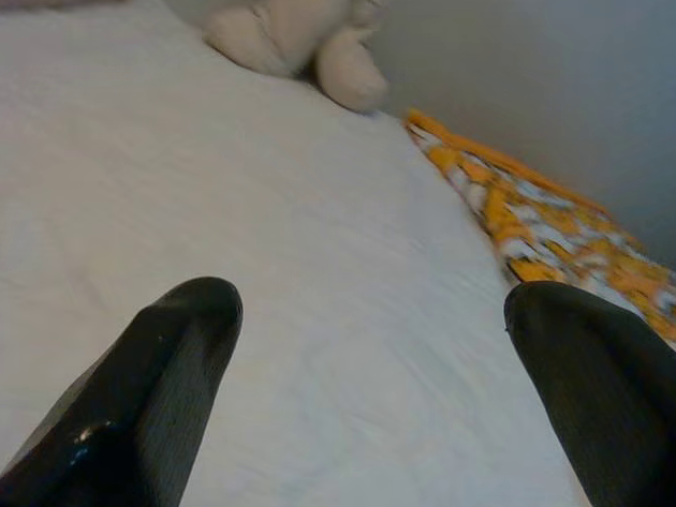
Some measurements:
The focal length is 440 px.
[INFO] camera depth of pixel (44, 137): 518 mm
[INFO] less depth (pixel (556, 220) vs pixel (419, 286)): Pixel (419, 286)
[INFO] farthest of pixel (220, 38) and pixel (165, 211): Pixel (220, 38)
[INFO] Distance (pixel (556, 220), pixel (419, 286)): 656 mm
